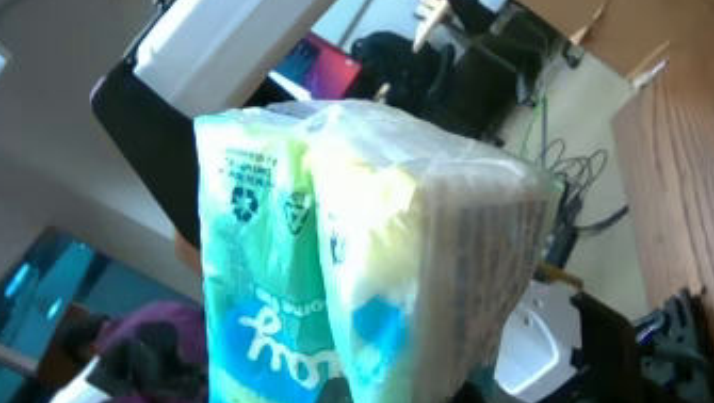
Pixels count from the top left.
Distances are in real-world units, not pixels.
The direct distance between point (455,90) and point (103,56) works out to 2.09 m.
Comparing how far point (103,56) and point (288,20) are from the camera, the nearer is point (288,20).
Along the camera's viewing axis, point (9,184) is 4.65 m out.
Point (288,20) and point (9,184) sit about 4.84 m from each other.
